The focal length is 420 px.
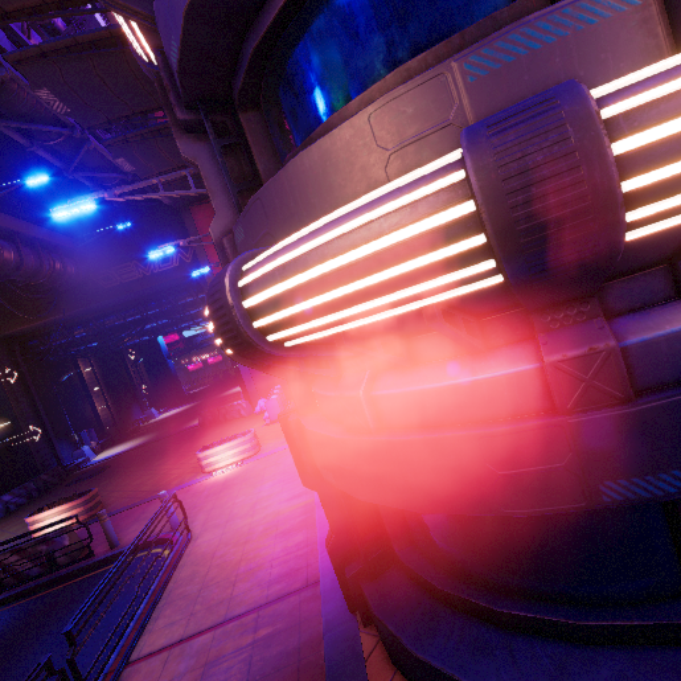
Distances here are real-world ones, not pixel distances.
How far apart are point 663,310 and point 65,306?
30.0 metres

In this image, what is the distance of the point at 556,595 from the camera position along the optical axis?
3.71 meters

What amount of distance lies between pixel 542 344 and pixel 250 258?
2.22m

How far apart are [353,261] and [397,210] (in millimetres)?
380

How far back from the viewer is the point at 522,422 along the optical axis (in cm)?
282

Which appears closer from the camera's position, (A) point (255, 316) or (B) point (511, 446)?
(B) point (511, 446)

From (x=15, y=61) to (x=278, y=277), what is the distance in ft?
42.6

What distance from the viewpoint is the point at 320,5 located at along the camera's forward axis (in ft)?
11.7

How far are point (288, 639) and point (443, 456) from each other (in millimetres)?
4669

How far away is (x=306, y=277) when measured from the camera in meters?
2.61

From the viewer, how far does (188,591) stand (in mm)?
8407

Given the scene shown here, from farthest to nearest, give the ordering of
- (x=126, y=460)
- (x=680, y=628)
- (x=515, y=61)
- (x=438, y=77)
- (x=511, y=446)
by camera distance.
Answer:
(x=126, y=460)
(x=680, y=628)
(x=511, y=446)
(x=438, y=77)
(x=515, y=61)

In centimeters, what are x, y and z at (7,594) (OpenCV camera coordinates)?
(-858, 657, 1174)

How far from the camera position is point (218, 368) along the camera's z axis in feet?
254

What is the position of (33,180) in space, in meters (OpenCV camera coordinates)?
(-11.90, -6.27, 17.36)

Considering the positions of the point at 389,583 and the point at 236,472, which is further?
the point at 236,472

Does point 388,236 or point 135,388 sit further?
point 135,388

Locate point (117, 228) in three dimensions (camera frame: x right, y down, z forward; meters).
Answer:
(-13.49, -6.87, 26.75)

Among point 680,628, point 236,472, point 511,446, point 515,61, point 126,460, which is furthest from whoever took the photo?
point 126,460

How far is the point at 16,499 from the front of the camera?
23.0 metres

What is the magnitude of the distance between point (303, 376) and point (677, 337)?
13.3ft

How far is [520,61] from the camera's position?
235cm

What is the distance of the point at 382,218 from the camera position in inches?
87.9
